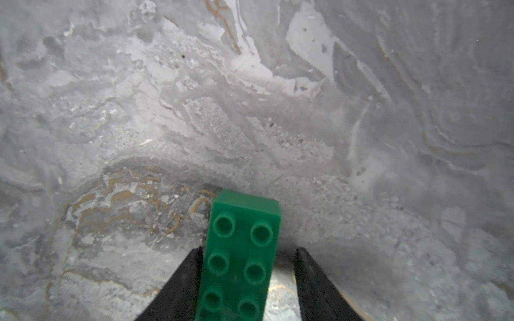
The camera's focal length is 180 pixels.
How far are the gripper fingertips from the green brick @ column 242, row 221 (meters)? 0.030
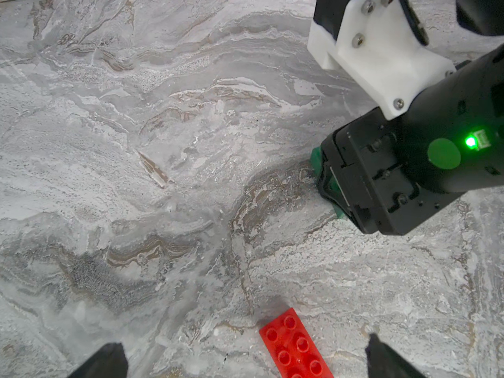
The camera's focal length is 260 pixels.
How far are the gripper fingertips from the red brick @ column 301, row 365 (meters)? 0.118
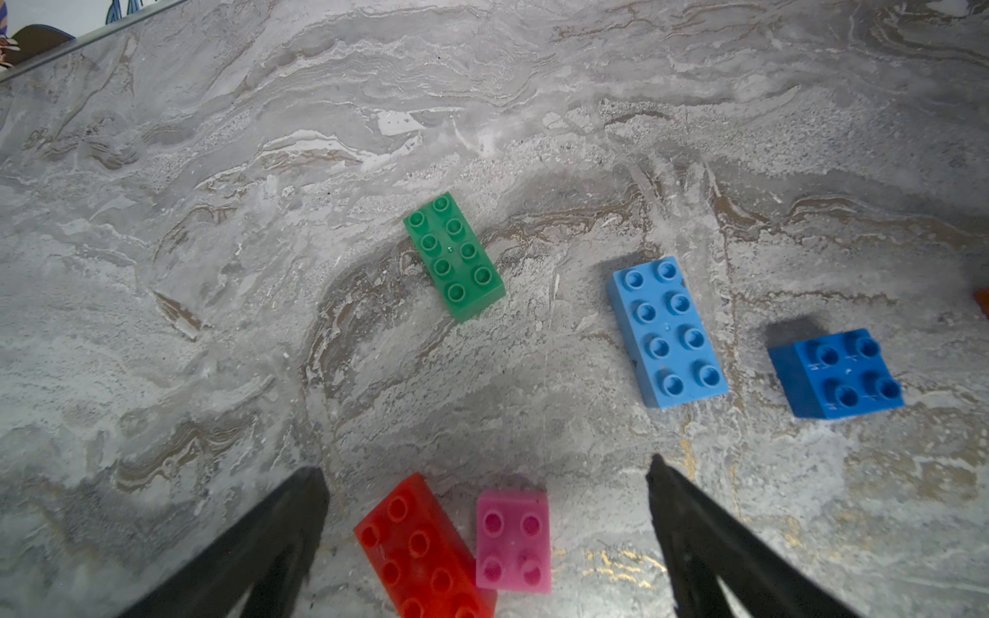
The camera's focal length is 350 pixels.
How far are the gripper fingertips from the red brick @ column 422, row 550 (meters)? 0.082
